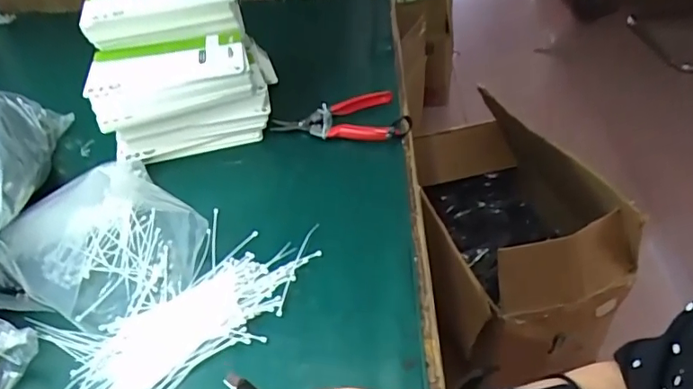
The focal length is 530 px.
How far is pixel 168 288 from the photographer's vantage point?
19.93 inches

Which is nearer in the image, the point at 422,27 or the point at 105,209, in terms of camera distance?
the point at 105,209

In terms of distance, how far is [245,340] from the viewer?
46.5cm

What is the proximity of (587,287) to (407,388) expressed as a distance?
71.5cm

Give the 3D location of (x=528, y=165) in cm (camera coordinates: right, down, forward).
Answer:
(44.8, -7.0, 129.9)

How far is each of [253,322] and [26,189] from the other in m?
0.285

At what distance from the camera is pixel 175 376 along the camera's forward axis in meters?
0.446

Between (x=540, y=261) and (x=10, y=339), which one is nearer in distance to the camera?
(x=10, y=339)

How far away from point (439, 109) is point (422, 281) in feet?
5.989

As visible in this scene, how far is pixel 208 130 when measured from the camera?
0.648 m

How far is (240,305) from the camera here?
0.482m

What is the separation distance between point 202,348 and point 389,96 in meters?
0.415

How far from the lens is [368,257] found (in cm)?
54.4

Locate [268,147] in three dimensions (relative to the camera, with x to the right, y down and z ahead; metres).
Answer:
(-0.099, -0.059, 0.671)

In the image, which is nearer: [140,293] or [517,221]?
[140,293]

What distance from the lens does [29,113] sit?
25.26 inches

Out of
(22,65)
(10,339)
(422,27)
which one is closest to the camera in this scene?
(10,339)

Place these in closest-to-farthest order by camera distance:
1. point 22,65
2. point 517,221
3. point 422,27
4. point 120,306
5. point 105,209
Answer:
point 120,306, point 105,209, point 22,65, point 517,221, point 422,27

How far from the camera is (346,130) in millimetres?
657

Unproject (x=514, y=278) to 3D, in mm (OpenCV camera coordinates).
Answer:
(314, 156, 986)

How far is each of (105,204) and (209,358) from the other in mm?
222

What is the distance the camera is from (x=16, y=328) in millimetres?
444

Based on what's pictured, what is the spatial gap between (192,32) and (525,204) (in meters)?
1.087
